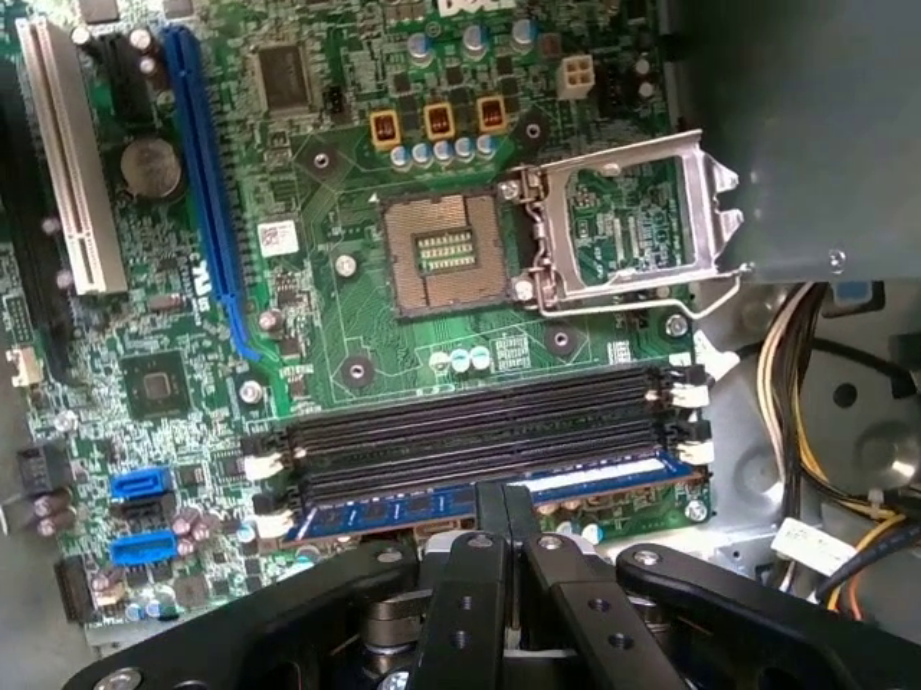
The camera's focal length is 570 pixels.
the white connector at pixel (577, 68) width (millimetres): 12
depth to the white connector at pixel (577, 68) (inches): 7.3
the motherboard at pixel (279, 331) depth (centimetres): 20.3
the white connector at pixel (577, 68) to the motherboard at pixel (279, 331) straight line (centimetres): 13.6
